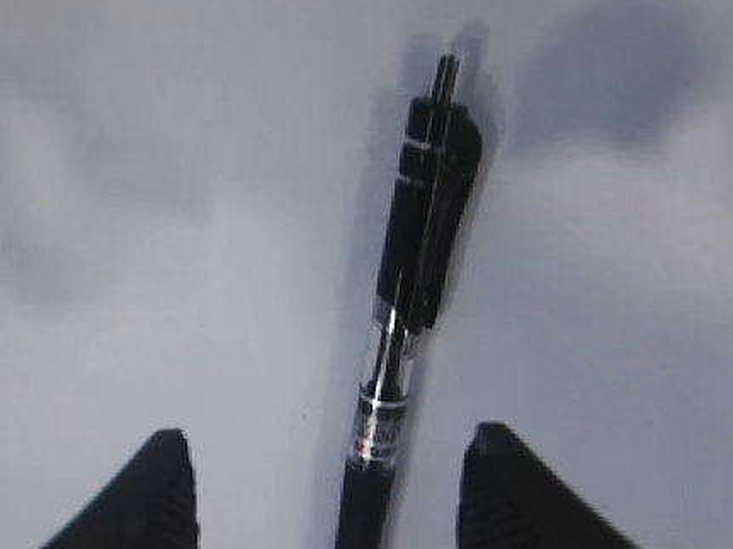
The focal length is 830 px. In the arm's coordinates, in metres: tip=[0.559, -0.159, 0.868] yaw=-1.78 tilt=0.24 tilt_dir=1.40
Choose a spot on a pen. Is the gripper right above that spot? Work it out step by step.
Pen: at (441, 150)
Going straight down, the gripper lands at: (386, 273)
Error right in the image ~ 0.009 m
Error up in the image ~ 0.028 m
Image right, in the arm's axes = (cos(yaw), sin(yaw)) = (cos(-1.78), sin(-1.78)) = (-0.208, -0.978)
Image up, in the arm's axes = (-sin(yaw), cos(yaw)) = (0.978, -0.208)
Move = error right * image right + error up * image up = 0.009 * (-0.208, -0.978) + 0.028 * (0.978, -0.208) = (0.026, -0.015) m
Target = tip + move = (0.559, -0.159) + (0.026, -0.015) = (0.585, -0.174) m
Distance to move = sqrt(0.026**2 + (-0.015)**2) = 0.030 m
Lined up (within 0.02 m)? 0.030 >= 0.02, so no
